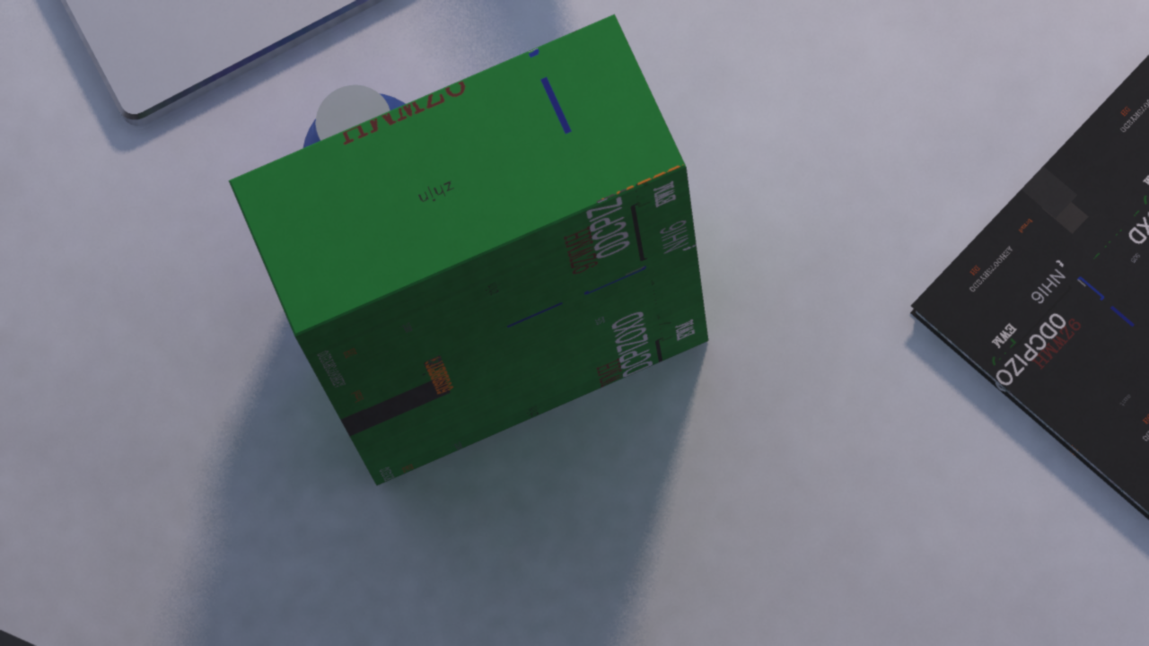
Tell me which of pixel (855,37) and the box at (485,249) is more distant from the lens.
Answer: pixel (855,37)
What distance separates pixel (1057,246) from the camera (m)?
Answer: 1.46 m
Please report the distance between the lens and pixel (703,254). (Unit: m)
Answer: 1.48 m
